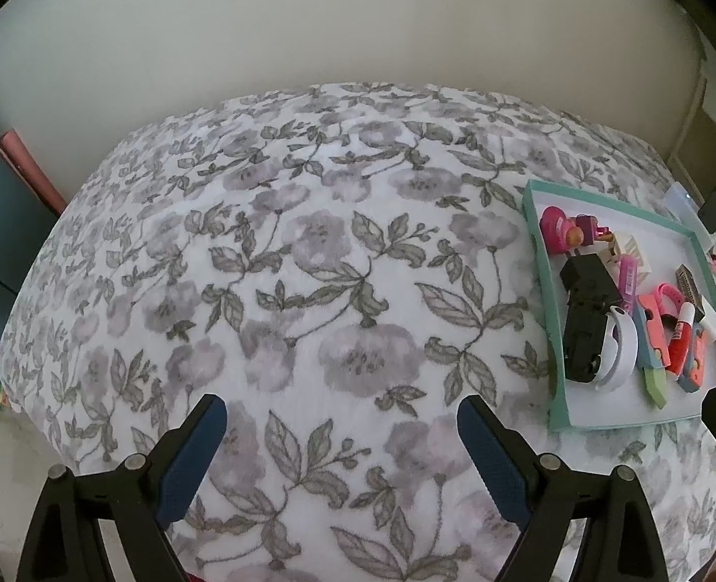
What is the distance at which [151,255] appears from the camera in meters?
0.30

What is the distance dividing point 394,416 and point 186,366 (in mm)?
176

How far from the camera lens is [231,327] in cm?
24.3

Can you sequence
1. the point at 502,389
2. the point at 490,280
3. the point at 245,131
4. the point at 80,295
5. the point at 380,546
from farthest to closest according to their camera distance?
the point at 245,131 > the point at 80,295 > the point at 490,280 > the point at 502,389 > the point at 380,546

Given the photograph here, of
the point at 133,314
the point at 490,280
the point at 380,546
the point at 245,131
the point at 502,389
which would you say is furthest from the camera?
the point at 245,131

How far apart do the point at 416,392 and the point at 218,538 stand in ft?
0.61

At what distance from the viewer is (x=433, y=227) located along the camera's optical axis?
0.27 meters

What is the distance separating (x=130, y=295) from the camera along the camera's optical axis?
0.914ft

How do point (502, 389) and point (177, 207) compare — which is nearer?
point (502, 389)

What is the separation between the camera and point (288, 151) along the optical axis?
360 millimetres

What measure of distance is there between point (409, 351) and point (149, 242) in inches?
12.89

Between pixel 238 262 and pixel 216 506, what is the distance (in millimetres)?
216

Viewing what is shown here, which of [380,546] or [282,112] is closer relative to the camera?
[380,546]

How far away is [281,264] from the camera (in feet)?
0.88

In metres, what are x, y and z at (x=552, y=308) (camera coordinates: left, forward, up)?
(-0.144, 0.196, -0.010)

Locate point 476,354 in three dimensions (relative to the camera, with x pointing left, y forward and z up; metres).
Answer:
(-0.087, 0.210, -0.045)

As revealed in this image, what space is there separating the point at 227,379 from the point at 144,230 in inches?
10.30

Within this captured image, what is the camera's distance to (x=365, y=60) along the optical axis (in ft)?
1.44

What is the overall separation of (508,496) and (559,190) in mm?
293

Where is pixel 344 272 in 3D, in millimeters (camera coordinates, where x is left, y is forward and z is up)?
(11, 257, 15)

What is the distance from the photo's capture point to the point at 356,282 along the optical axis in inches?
9.86

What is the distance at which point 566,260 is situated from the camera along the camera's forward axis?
0.771 feet

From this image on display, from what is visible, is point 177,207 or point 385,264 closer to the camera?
point 385,264
